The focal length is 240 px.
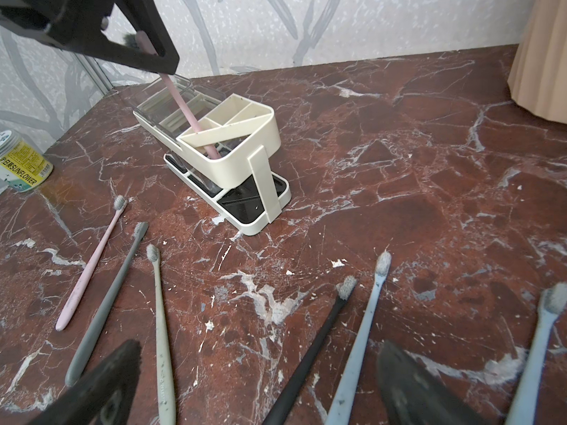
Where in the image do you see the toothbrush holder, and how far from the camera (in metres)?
(242, 165), 0.219 metres

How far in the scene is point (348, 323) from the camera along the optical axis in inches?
8.66

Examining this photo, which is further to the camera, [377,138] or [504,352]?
[377,138]

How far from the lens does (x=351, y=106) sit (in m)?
0.398

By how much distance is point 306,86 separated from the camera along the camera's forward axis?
1.505ft

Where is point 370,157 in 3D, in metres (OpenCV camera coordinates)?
(0.111, -0.067, 0.329)

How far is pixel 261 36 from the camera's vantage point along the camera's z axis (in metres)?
0.501

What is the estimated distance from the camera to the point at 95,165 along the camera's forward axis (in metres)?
0.441

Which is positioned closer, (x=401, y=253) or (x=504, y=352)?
(x=504, y=352)

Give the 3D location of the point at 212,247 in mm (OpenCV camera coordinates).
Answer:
(-89, 40, 288)

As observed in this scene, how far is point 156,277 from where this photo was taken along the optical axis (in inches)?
10.58

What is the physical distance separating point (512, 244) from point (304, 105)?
321mm

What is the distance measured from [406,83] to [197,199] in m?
0.370

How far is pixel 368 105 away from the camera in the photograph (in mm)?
392

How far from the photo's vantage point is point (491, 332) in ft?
0.671

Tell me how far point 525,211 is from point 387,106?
20.8 cm

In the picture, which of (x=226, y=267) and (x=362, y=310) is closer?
(x=362, y=310)

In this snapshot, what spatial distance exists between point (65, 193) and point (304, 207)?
45.2 centimetres
